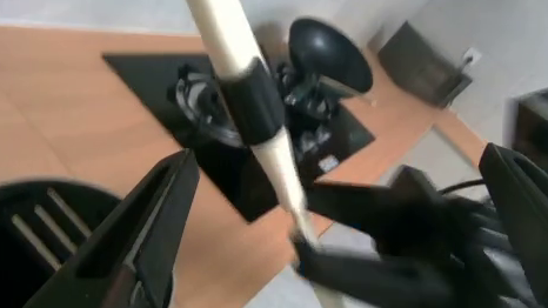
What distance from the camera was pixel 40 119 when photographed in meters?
0.544

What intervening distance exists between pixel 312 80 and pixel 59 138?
577mm

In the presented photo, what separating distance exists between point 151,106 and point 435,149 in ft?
4.643

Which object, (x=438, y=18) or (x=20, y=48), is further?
(x=438, y=18)

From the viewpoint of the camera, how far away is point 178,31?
3.050 feet

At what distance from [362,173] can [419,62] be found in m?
0.939

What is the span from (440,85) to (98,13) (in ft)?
4.842

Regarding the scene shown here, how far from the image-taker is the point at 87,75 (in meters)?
0.659

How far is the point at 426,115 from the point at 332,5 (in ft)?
2.336

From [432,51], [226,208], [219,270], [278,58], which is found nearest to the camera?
[219,270]

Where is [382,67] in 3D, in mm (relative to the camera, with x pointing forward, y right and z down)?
(1806, 519, -410)

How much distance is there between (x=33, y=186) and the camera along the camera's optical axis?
10.29 inches

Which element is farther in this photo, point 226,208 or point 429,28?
point 429,28

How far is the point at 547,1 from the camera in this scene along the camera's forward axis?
5.306 feet

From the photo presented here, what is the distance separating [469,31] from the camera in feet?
5.963

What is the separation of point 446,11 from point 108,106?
1.778 meters

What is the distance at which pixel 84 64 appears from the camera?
67.1cm

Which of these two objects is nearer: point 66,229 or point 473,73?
point 66,229

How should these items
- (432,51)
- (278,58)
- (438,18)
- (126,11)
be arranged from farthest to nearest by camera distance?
(438,18) > (432,51) > (278,58) > (126,11)

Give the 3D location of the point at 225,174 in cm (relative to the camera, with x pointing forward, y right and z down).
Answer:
(69.0, -8.4, 3.7)

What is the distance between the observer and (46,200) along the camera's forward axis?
260 millimetres

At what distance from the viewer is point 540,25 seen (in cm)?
164.6

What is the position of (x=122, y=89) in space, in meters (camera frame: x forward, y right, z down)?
(0.684, -0.253, -0.107)
